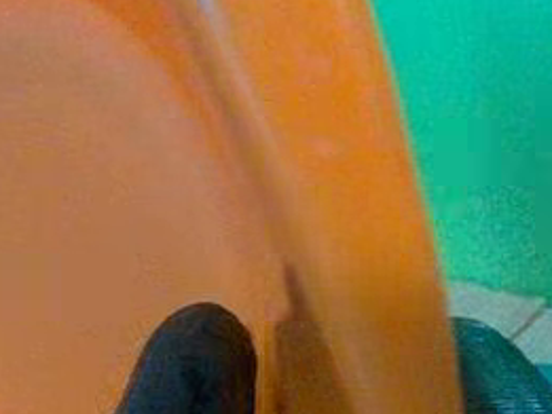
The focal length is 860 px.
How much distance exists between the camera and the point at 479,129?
0.399m

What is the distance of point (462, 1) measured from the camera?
0.381 metres

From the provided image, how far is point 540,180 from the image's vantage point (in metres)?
0.386

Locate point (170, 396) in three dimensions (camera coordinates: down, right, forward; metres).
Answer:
(0.017, -0.009, 0.074)

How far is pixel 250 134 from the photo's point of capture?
5.7cm

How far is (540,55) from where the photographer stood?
1.194 ft

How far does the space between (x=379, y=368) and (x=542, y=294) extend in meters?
0.373

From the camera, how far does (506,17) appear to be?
36.8cm

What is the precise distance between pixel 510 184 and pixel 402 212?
354 millimetres

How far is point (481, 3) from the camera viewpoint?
375mm

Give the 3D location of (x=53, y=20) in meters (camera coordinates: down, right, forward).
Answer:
(-0.026, -0.032, 0.124)

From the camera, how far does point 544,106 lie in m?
0.372

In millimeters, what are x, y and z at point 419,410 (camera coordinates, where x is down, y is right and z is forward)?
(14, 10, 60)

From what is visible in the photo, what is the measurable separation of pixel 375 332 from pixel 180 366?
1.02 inches

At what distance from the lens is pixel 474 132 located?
40.1 cm

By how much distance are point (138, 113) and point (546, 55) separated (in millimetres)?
283
